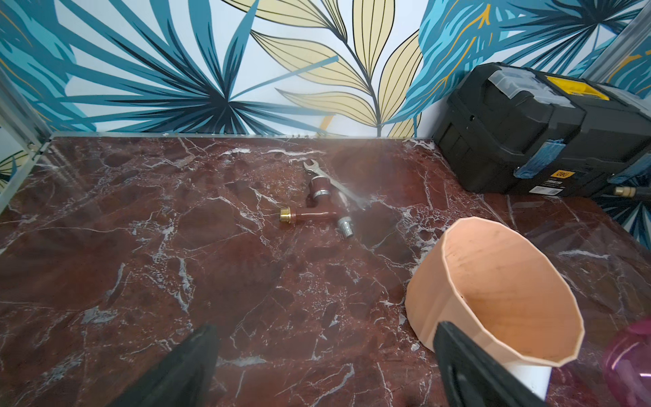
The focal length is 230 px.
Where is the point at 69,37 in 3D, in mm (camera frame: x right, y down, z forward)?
(-361, -219, 322)

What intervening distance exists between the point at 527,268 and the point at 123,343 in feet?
1.47

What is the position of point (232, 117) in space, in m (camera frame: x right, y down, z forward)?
(-0.188, -0.162, 0.461)

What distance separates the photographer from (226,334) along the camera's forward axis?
0.849 feet

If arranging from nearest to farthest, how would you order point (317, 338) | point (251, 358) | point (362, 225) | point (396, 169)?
point (251, 358)
point (317, 338)
point (362, 225)
point (396, 169)

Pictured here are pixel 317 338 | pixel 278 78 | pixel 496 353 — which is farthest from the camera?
pixel 278 78

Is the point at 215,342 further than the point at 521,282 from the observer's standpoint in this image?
No

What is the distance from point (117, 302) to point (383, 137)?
0.58m

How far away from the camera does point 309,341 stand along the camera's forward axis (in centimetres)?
26.9

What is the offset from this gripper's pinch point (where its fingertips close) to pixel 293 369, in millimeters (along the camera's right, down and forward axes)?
(-35, 121, 156)

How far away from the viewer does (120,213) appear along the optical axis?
31.9 cm

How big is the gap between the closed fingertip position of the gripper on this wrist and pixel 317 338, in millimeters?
205

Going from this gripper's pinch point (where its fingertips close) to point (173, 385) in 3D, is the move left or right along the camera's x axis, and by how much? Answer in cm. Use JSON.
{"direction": "left", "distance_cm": 4.6}

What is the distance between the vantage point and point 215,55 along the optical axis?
0.38 m

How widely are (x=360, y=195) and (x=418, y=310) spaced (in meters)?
0.21

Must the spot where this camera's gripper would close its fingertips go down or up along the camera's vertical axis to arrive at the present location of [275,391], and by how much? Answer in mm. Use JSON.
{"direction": "down", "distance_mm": 134}

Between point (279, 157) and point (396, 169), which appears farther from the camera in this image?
point (396, 169)

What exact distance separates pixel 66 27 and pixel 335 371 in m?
0.55

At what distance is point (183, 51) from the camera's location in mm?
364

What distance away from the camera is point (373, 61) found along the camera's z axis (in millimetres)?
449

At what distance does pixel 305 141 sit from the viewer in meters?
0.49

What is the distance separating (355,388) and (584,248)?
53.7cm

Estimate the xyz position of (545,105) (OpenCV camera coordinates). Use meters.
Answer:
(0.355, -0.146, 0.366)

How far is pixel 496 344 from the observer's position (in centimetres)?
18.5

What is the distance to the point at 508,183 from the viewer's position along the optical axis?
47.0 cm

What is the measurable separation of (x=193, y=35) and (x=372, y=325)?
1.561 ft

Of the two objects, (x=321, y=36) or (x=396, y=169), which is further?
(x=396, y=169)
